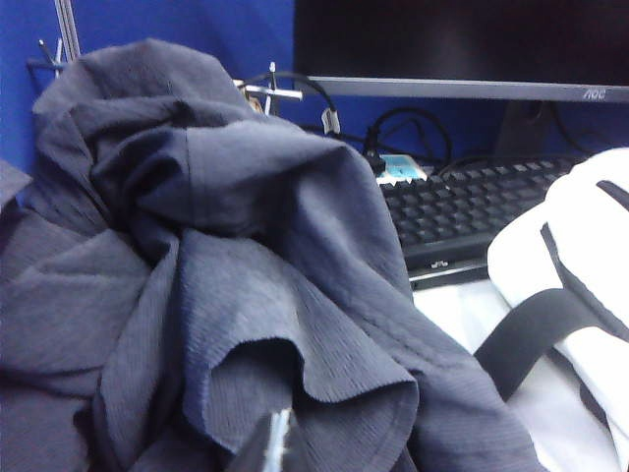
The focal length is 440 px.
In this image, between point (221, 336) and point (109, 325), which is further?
point (109, 325)

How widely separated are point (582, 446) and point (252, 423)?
21.6 cm

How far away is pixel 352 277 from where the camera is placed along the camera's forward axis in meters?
0.216

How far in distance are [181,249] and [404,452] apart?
0.138 meters

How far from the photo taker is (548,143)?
1.894 feet

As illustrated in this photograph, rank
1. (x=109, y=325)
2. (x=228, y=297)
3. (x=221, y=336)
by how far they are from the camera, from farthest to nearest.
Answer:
(x=109, y=325)
(x=228, y=297)
(x=221, y=336)

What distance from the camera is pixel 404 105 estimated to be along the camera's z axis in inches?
22.38

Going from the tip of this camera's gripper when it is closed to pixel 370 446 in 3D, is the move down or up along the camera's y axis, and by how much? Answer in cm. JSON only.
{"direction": "down", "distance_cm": 4.8}

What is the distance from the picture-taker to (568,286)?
0.966 ft

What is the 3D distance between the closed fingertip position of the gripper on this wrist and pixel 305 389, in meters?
0.091

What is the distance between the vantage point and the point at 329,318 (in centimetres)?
21.3

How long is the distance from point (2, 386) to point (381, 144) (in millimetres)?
492

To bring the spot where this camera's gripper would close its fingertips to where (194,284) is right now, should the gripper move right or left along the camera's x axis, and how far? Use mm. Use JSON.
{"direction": "left", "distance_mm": 45}

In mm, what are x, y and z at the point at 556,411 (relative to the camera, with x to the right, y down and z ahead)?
(149, 111, 286)

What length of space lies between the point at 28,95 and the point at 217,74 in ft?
0.686

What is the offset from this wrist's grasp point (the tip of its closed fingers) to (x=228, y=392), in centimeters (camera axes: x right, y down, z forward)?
(-2.5, 1.9, 6.8)

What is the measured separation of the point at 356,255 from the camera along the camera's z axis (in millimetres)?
226

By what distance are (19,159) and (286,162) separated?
283 millimetres

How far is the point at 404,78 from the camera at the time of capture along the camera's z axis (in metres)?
0.432

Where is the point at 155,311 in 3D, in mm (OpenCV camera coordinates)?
(-77, 34, 206)

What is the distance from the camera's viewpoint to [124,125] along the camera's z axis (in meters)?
0.245

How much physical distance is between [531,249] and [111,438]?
0.965 ft

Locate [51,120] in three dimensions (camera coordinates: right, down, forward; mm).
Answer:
(-145, -62, 239)

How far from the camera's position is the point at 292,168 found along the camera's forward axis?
22.5 centimetres

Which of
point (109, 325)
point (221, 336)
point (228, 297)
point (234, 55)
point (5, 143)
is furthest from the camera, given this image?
point (234, 55)

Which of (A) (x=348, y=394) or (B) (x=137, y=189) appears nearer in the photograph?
(A) (x=348, y=394)

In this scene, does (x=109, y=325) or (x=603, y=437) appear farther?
(x=603, y=437)
